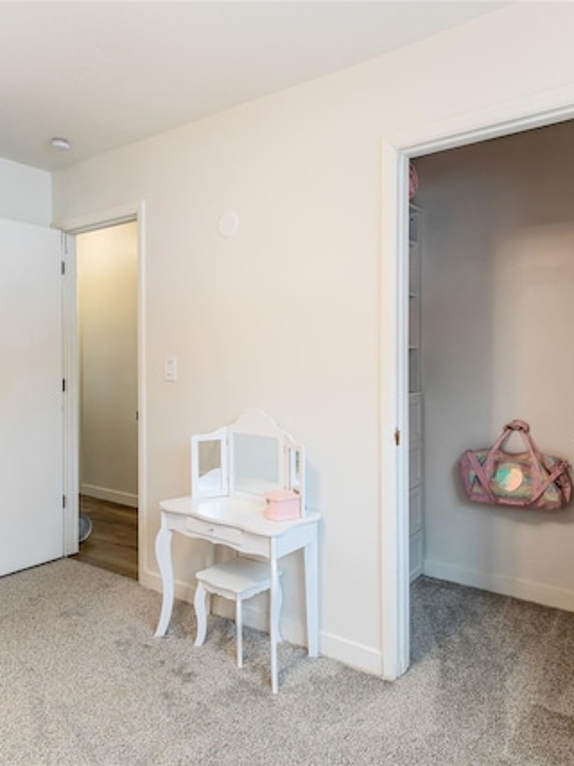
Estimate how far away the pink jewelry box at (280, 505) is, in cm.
223.9
